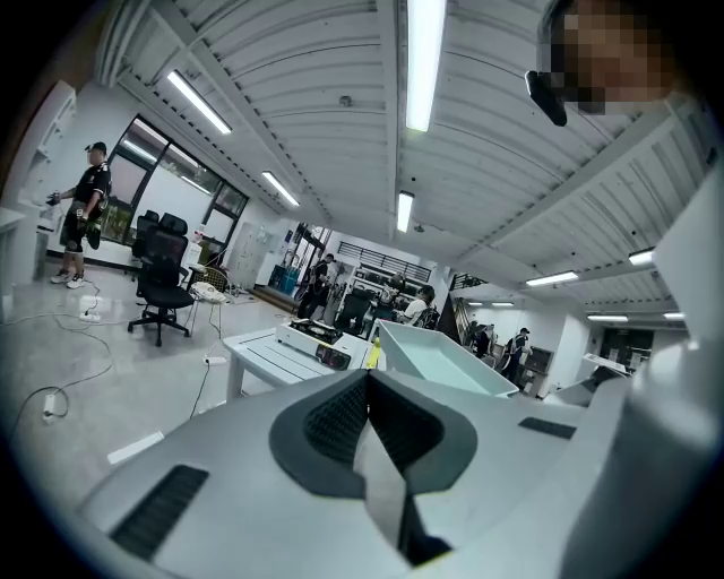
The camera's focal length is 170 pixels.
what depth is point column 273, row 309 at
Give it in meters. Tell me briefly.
Point column 273, row 309 sits 3.898 meters from the camera.

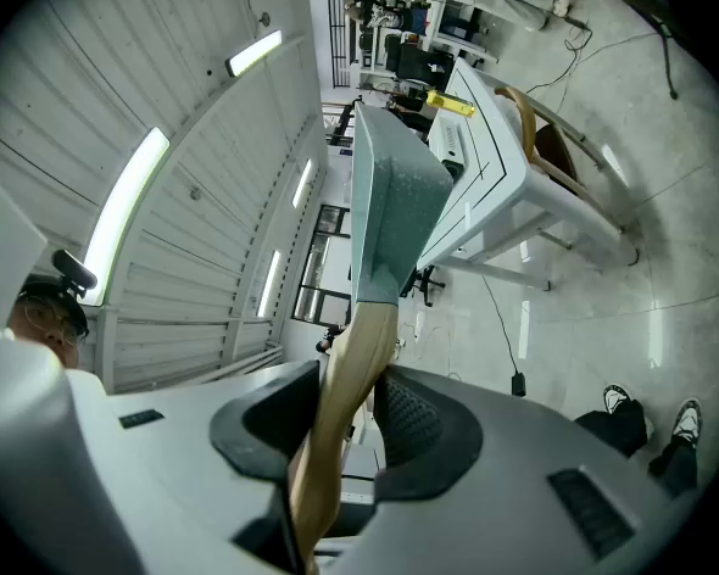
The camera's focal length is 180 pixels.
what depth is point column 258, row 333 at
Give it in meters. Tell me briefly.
Point column 258, row 333 sits 3.573 meters from the camera.

